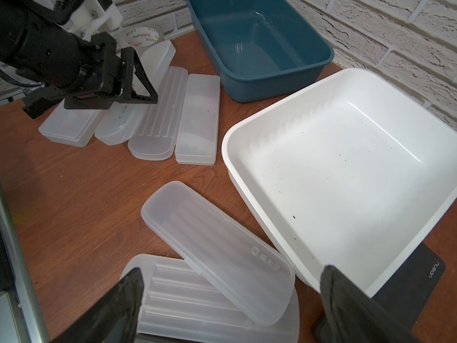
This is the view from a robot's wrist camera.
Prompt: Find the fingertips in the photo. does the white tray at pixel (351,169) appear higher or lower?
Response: higher

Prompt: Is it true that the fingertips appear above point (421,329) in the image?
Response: yes

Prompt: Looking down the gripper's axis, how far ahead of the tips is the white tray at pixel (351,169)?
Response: 23.7 cm

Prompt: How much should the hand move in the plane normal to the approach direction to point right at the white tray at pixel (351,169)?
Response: right: 20.2 cm / down: 6.3 cm

